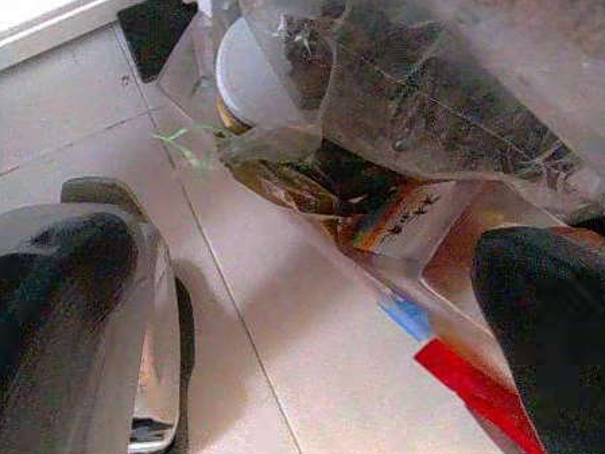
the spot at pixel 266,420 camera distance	23 inches.
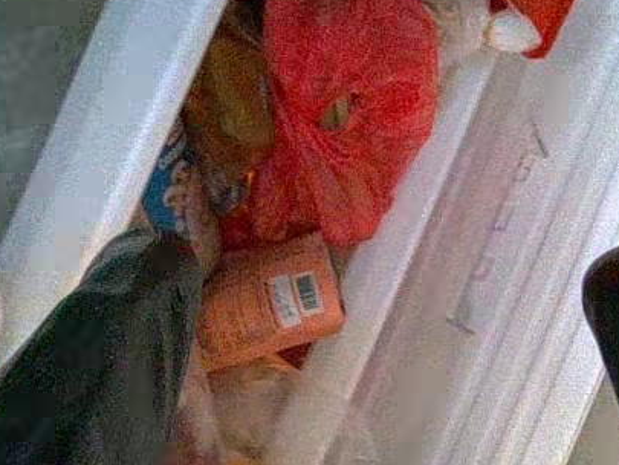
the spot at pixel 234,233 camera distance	13 inches.
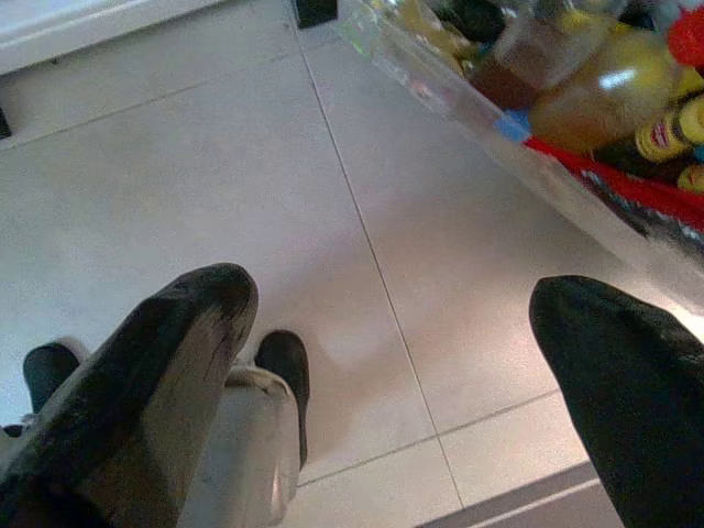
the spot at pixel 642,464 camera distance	3 inches.
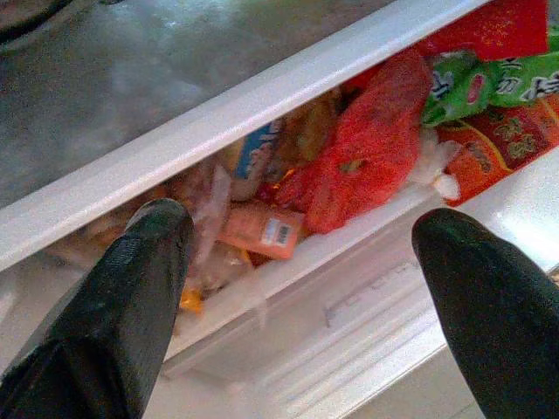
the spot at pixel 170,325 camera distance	3 inches.
